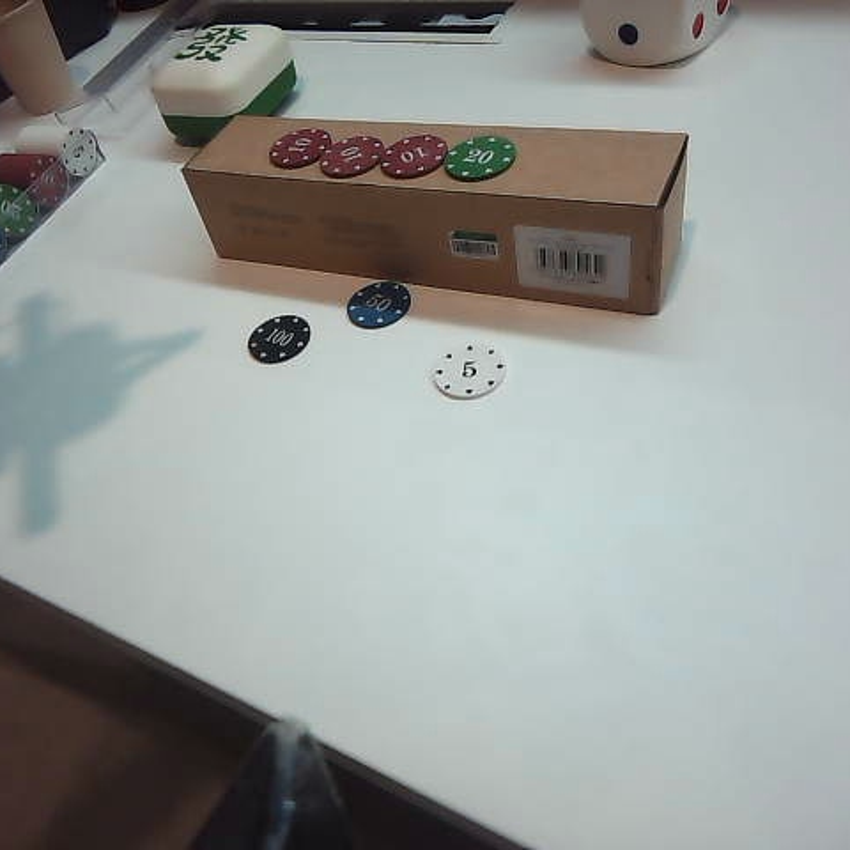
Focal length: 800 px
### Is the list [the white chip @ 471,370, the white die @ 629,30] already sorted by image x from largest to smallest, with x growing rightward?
no

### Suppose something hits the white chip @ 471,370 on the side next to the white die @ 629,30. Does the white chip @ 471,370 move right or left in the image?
left

